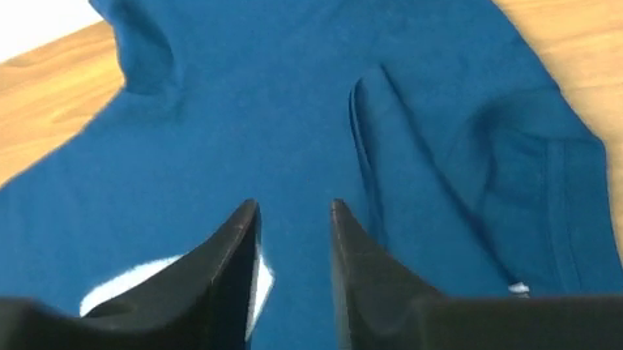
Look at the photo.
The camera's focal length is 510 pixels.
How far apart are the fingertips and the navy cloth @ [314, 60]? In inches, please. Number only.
6.3
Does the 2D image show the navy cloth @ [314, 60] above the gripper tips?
yes
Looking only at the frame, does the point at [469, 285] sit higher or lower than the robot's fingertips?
lower
